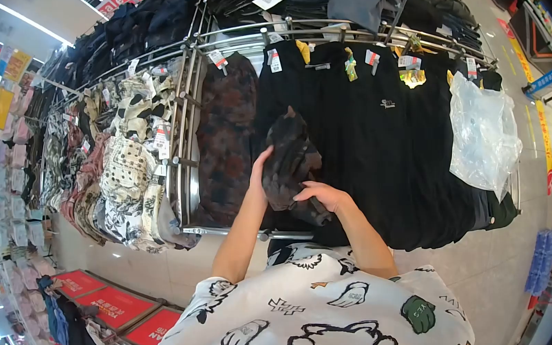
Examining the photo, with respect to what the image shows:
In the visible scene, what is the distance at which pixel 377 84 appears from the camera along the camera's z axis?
24.51 inches

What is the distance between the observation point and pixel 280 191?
1.511 ft

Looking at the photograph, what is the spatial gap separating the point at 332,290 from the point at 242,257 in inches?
8.34

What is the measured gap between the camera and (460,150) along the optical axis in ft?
1.901

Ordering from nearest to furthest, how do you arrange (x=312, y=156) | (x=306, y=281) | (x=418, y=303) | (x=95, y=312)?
(x=418, y=303) → (x=306, y=281) → (x=312, y=156) → (x=95, y=312)

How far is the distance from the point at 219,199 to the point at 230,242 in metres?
0.306

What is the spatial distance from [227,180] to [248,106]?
11.12 inches

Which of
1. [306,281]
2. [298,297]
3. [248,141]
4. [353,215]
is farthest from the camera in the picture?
[248,141]

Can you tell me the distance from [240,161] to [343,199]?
40.9 cm

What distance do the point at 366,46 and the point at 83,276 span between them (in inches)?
122.12

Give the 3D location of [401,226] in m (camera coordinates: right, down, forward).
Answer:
(0.386, 0.163, 0.551)

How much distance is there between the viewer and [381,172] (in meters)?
0.618

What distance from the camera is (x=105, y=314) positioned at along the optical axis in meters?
0.935

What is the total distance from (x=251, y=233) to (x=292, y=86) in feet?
1.734

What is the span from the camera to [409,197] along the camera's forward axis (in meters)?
0.574

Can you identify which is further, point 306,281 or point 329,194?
point 329,194

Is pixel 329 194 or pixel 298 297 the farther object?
pixel 329 194

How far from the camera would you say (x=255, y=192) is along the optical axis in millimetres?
494

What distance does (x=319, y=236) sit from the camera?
58.3 cm

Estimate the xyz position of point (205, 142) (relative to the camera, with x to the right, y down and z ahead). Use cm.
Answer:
(-26.7, -11.3, 76.3)

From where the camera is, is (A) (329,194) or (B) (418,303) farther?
(A) (329,194)

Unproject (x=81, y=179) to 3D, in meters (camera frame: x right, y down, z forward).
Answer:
(-0.927, 0.028, 0.690)

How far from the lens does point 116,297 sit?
1.263 m
